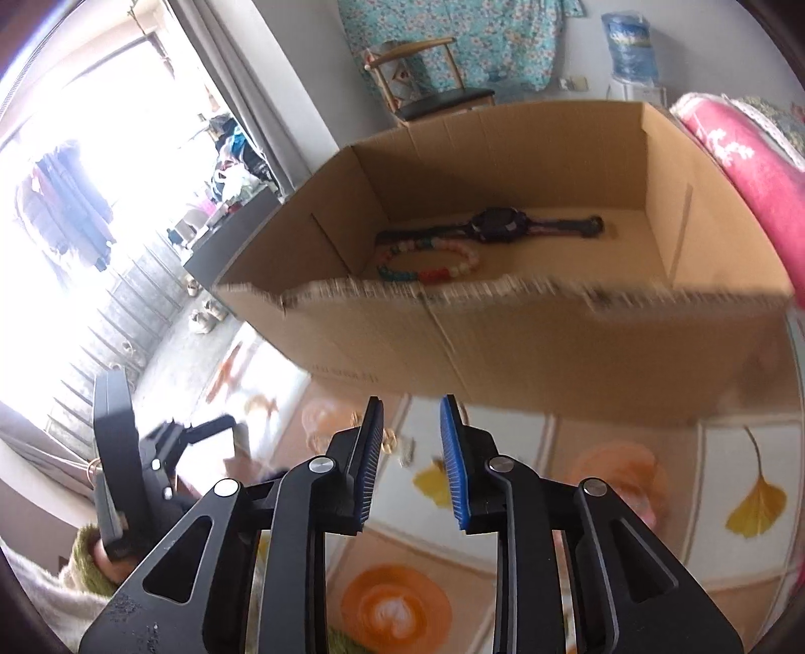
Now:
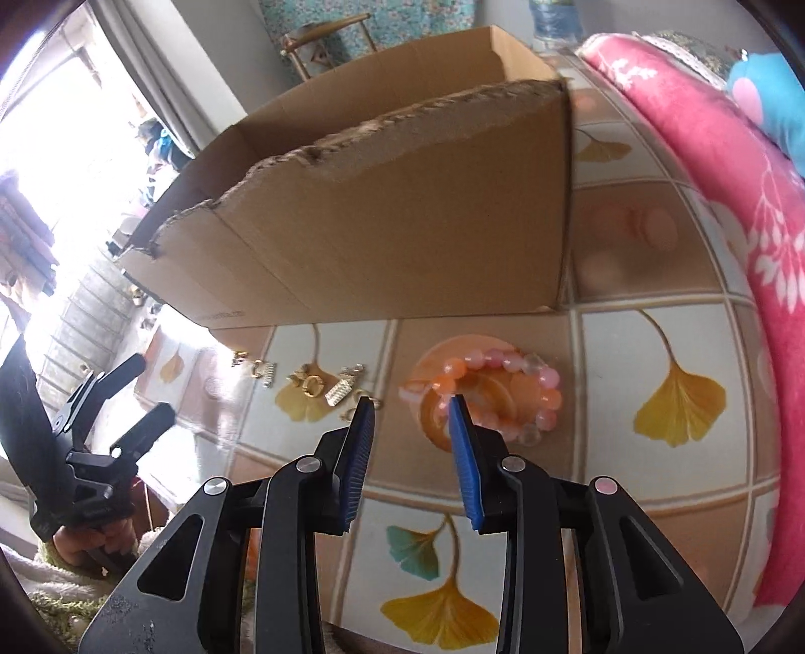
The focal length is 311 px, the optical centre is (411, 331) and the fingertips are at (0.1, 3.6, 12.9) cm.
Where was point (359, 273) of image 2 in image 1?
[547, 379]
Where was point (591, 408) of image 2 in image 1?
[701, 506]
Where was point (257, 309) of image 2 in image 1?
[399, 381]
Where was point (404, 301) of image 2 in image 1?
[574, 406]
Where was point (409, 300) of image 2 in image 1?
[580, 405]
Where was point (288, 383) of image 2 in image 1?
[431, 465]
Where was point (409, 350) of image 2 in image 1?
[567, 450]
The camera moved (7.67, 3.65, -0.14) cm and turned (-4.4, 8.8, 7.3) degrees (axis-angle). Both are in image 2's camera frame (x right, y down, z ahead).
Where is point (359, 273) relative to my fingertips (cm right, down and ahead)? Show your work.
Same point in image 1: (547, 379)
Lens distortion: too large to triangulate
Estimated depth ≈ 15.3 cm
Right of the camera = (x − centre x) × depth ÷ focal length = (359 − 411) × 15.3 ÷ 311 = -2.6 cm
Down from the camera = (y − centre y) × depth ÷ focal length = (273 − 331) × 15.3 ÷ 311 = -2.9 cm
From the fingertips = (right, down, depth) − fingertips = (-2.6, -2.9, 15.3) − (0.1, 3.6, 12.9) = (-2.7, -6.5, 2.4) cm
If I closed now, would that point be between the fingertips? no
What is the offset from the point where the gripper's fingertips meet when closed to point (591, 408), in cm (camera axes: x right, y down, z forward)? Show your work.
Same point in image 1: (701, 506)
Lens distortion: too large to triangulate
Estimated depth ≈ 12.8 cm
Right of the camera ≈ 8.7 cm
Down from the camera ≈ 3.7 cm
From the fingertips = (right, down, depth) − fingertips = (8.7, 3.7, 12.8) − (0.1, 3.6, 12.9) = (8.6, 0.1, -0.1) cm
If I closed now, would that point be between the fingertips? no
